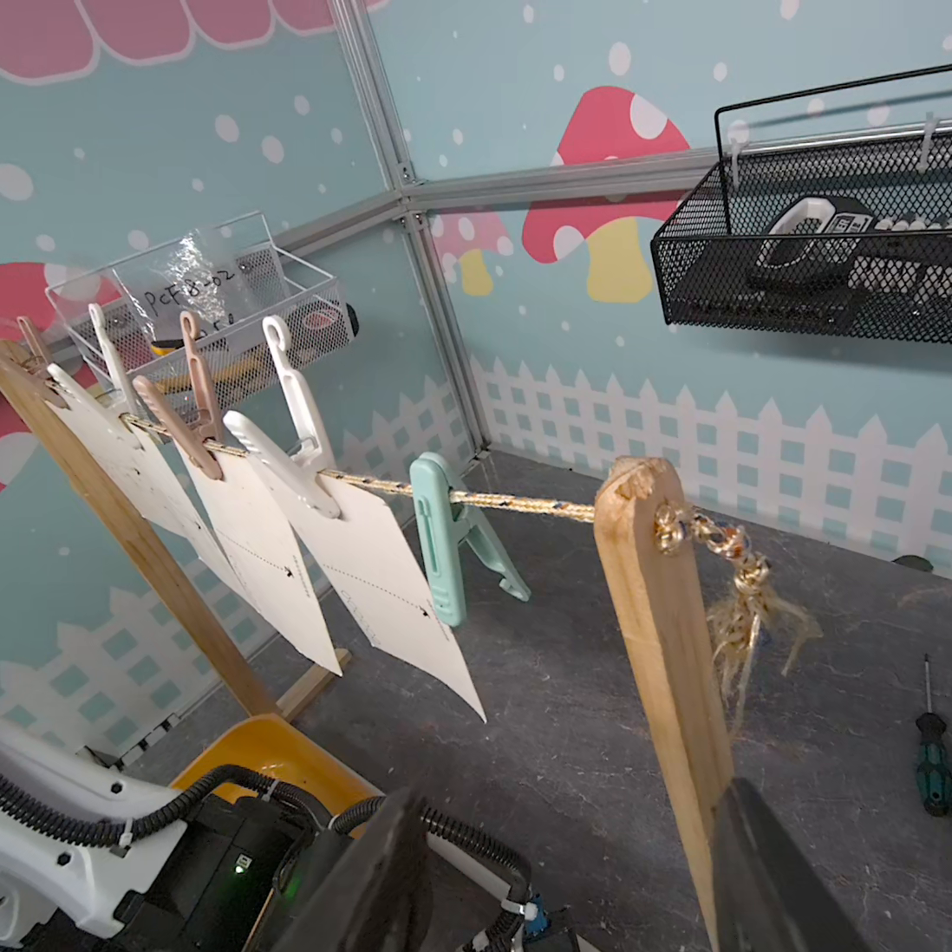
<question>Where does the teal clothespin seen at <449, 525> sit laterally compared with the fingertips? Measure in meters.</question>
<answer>0.040 m left</answer>
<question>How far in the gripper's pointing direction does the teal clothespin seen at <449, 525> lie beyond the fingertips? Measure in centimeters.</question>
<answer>approximately 11.3 cm</answer>
